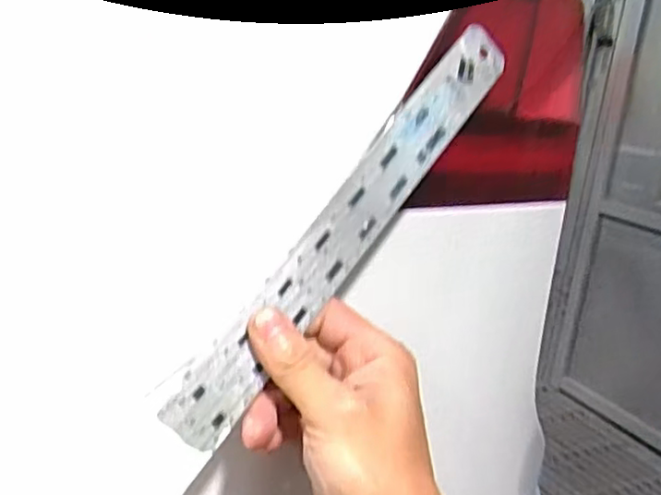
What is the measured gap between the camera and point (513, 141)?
504 millimetres

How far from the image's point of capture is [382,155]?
13.50 inches

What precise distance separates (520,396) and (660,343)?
1473 mm

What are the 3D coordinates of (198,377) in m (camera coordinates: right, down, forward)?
(-0.055, 0.055, 0.283)

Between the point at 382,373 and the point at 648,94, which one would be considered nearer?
the point at 382,373

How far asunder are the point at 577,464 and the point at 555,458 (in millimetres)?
56

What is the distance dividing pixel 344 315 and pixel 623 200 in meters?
1.898

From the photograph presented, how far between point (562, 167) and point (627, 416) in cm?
169.9

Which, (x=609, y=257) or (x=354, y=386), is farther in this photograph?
(x=609, y=257)

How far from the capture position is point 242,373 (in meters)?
0.294

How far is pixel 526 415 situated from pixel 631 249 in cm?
157.8

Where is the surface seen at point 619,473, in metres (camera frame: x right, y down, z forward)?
(0.751, 0.586, 1.744)

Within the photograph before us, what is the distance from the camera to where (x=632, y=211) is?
1964 millimetres

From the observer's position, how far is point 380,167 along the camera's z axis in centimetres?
34.3

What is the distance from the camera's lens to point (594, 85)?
6.873 ft

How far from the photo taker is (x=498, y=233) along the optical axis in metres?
0.508

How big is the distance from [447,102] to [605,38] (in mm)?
1907

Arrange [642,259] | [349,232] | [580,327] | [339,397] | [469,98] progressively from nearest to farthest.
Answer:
[339,397]
[349,232]
[469,98]
[642,259]
[580,327]

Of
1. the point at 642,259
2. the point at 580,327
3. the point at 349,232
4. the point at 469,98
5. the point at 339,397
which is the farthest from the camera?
the point at 580,327

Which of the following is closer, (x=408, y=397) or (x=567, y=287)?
(x=408, y=397)

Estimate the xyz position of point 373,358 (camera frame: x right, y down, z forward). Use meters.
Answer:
(0.019, 0.050, 0.299)

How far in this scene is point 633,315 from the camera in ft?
6.223

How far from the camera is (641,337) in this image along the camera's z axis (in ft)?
6.121
